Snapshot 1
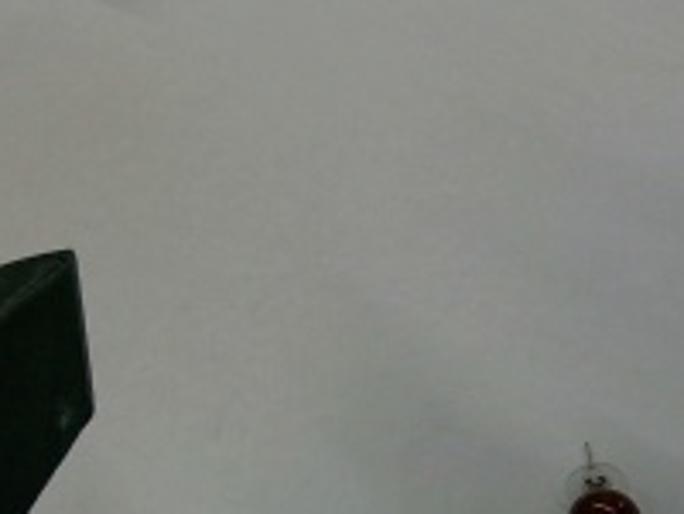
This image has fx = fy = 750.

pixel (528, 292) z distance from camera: 0.158 metres.
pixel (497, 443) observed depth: 0.139 metres.
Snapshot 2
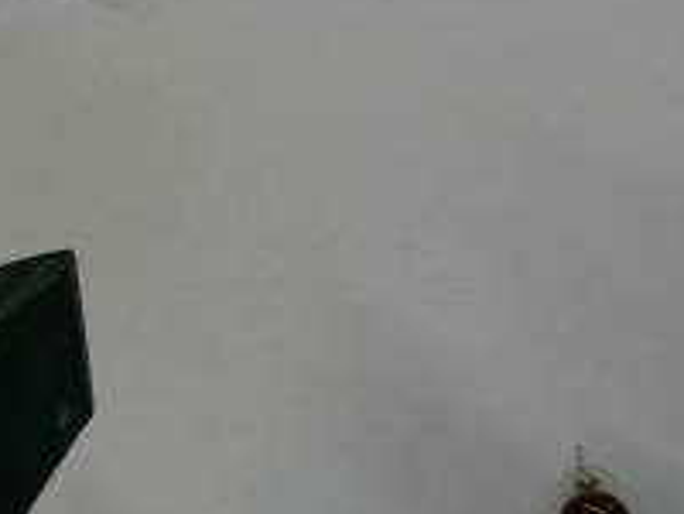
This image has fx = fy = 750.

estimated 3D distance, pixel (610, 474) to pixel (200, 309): 0.098 metres.
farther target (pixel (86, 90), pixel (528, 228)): Pixel (86, 90).
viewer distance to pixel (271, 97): 0.229 metres.
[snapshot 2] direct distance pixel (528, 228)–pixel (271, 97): 0.096 metres.
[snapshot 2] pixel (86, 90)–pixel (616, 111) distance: 0.173 metres.
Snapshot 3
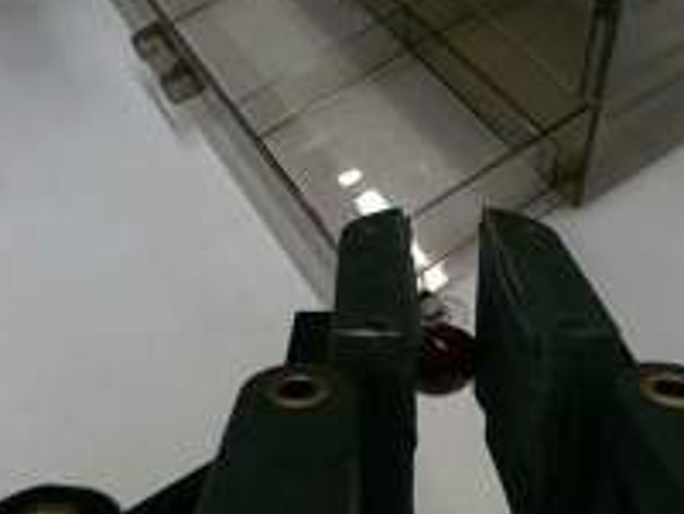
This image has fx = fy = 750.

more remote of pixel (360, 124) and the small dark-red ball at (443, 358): Pixel (360, 124).
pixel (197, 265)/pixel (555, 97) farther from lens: Pixel (197, 265).
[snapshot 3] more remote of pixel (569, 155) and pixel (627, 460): Pixel (569, 155).
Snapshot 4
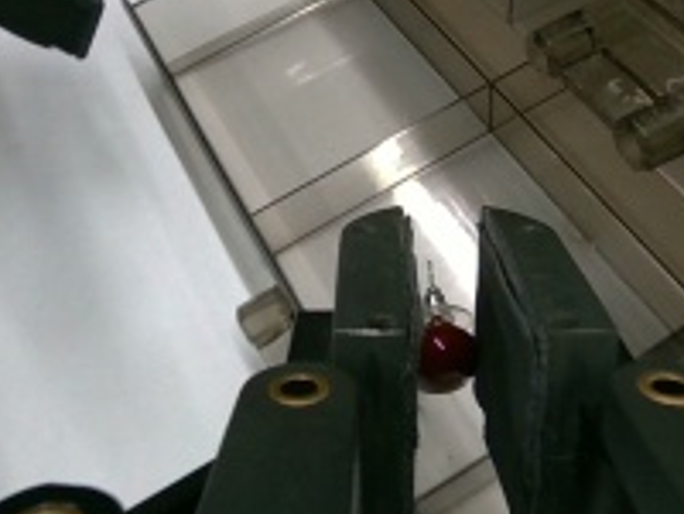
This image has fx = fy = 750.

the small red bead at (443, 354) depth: 0.094 metres.
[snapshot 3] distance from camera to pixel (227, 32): 0.268 metres.
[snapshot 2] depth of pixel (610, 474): 0.131 metres.
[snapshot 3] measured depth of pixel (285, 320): 0.201 metres.
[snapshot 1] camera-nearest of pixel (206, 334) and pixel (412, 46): Pixel (206, 334).
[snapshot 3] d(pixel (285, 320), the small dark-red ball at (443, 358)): 0.111 metres.
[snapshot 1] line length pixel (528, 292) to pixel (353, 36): 0.118 metres.
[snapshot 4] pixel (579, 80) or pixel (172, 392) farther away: Pixel (172, 392).
